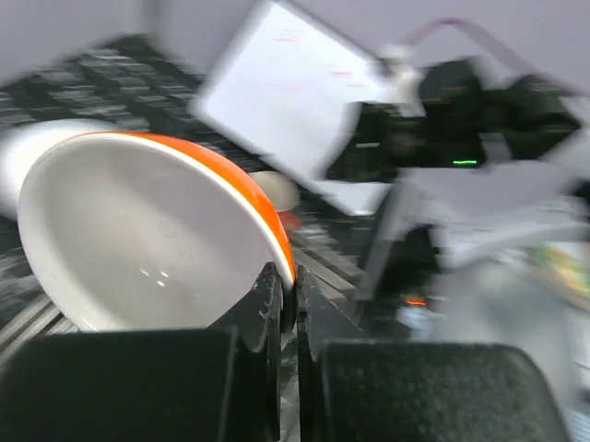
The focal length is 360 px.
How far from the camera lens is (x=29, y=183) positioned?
0.135m

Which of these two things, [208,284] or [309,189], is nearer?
[208,284]

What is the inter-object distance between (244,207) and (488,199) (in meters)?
0.869

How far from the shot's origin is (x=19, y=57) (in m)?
0.652

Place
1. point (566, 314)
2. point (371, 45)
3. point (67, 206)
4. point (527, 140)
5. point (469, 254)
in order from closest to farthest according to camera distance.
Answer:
point (67, 206)
point (527, 140)
point (469, 254)
point (371, 45)
point (566, 314)

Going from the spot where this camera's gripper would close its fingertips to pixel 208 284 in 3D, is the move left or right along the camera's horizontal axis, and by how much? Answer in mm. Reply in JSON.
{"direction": "left", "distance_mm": 38}

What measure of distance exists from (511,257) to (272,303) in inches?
38.08

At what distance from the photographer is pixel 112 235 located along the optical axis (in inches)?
6.30

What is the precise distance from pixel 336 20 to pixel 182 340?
807 mm

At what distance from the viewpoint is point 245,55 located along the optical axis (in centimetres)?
72.3

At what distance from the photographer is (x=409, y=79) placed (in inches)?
15.46

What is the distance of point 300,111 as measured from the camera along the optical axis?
2.390 feet

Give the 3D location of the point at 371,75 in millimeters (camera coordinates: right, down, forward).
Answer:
(155, -307, 734)

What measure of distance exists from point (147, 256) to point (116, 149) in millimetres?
56

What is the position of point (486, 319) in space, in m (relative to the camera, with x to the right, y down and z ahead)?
(0.395, 0.199, 0.741)

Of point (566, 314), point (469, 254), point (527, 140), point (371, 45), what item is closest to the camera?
point (527, 140)

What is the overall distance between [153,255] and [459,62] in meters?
0.336

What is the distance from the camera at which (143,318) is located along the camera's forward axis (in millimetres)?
168

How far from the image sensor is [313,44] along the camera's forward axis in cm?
73.0

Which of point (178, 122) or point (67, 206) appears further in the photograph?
point (178, 122)

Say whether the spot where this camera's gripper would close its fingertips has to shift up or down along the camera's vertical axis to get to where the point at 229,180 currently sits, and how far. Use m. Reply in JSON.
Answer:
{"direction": "up", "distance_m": 0.034}

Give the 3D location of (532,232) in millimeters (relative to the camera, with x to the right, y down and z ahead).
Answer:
(344, 12, 519)

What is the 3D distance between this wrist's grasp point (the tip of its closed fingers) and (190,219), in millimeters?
49

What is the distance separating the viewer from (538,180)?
0.769 metres

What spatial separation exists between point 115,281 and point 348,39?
2.374 feet

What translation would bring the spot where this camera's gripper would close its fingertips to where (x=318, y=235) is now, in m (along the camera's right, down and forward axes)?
(0.045, 0.002, 0.550)
